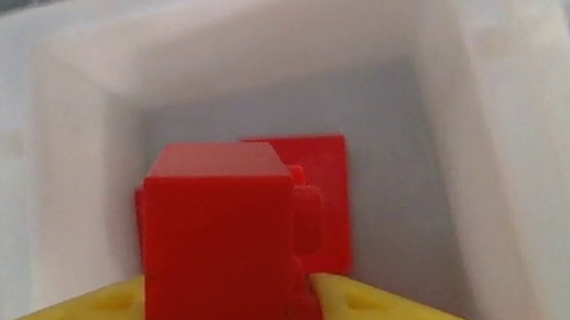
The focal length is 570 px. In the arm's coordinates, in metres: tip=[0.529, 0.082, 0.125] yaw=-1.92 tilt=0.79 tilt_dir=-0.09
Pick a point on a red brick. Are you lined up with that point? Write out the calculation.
Red brick: at (217, 283)
Going straight down, the gripper lands at: (242, 302)
Offset right in the picture ≈ 0.003 m
Offset up in the picture ≈ 0.004 m
Picture right, in the arm's axes = (cos(yaw), sin(yaw)) = (cos(-1.92), sin(-1.92)) = (-0.342, -0.940)
Picture up, in the arm's axes = (-sin(yaw), cos(yaw)) = (0.940, -0.342)
Move = offset right × picture right + offset up × picture up = 0.003 × (-0.342, -0.940) + 0.004 × (0.940, -0.342) = (0.003, -0.004) m
Target = tip + move = (0.529, 0.082) + (0.003, -0.004) = (0.532, 0.078) m
Length of the move = √(0.003² + (-0.004)²) = 0.005 m
Lined up (within 0.02 m)? 0.005 < 0.02, so yes
